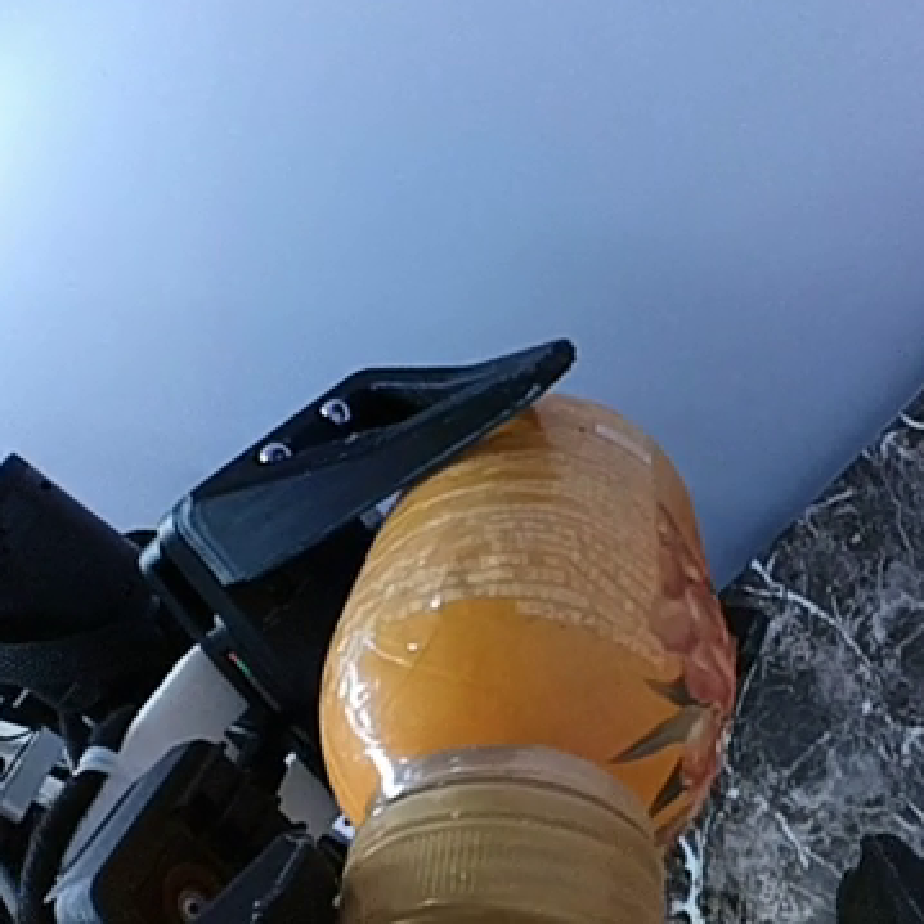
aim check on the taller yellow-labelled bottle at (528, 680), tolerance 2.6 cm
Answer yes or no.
Yes.
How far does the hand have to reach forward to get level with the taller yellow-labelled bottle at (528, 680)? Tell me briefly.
Something like 2.3 cm.
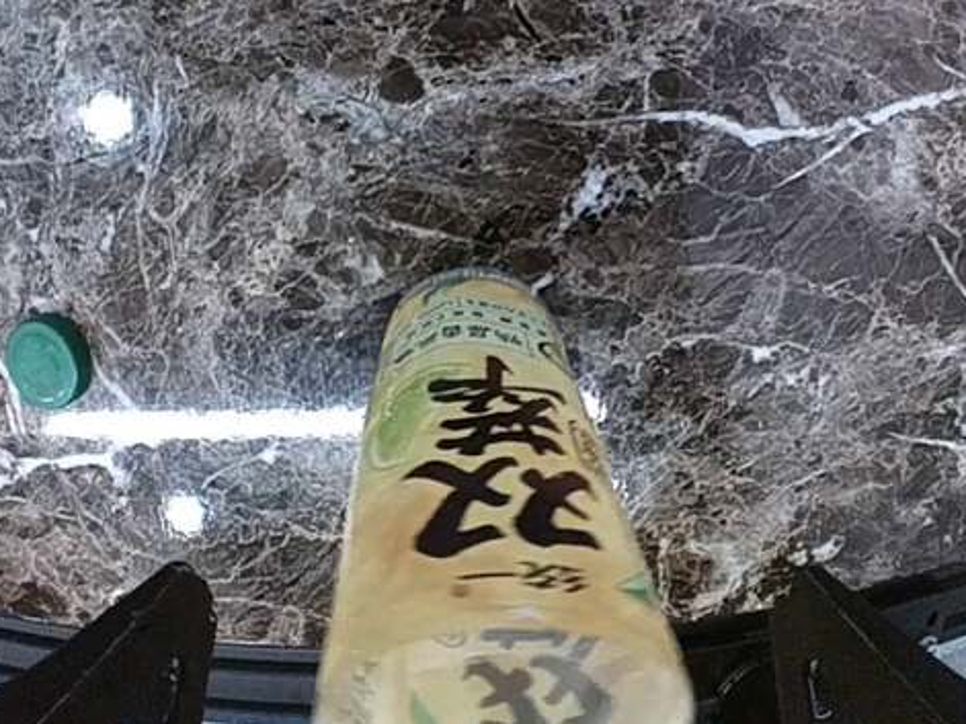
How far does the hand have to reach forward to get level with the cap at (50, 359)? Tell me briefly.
Something like 14.1 cm.
